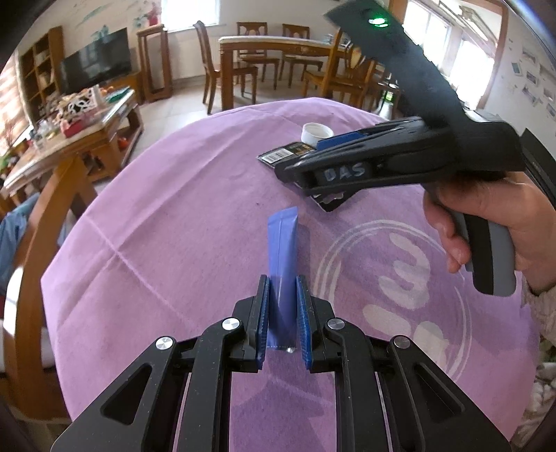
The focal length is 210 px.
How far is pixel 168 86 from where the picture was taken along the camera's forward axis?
2.158m

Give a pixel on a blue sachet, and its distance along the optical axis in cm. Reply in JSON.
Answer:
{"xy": [282, 243], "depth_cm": 14.1}

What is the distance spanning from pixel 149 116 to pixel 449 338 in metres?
2.774

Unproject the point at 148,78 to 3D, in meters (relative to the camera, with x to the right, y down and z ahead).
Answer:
(-1.793, -2.103, 1.940)

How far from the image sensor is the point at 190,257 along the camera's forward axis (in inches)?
5.80

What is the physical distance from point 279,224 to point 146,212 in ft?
0.399

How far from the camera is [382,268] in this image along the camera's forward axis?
154mm

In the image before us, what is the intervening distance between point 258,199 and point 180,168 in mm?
97

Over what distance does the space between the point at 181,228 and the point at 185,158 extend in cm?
10.0

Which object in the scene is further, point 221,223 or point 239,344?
point 221,223

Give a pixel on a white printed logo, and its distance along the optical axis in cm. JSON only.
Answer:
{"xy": [400, 278], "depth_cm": 15.0}

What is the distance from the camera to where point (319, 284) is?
5.66 inches

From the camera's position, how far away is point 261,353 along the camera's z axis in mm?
74

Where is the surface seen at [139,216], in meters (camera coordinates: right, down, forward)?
(-0.126, -0.015, 0.164)

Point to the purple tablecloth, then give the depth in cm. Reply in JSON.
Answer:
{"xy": [167, 223], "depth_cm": 16.2}

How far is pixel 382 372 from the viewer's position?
2.44 inches

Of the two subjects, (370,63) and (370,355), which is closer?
(370,355)

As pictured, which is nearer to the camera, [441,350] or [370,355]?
[370,355]

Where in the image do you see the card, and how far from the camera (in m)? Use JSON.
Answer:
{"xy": [281, 155], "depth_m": 0.216}

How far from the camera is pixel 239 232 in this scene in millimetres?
164

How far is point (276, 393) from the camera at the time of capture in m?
0.099
